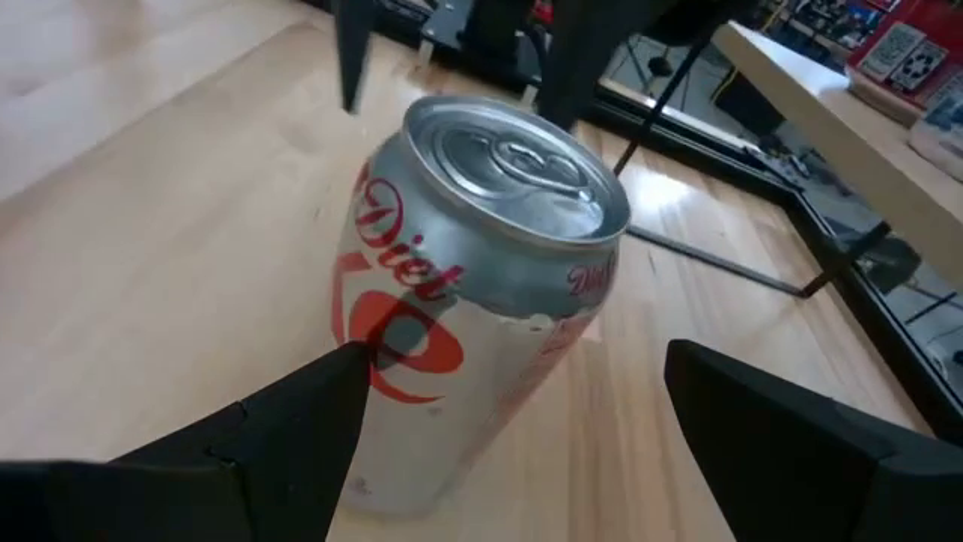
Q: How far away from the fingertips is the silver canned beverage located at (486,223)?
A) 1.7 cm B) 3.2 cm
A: B
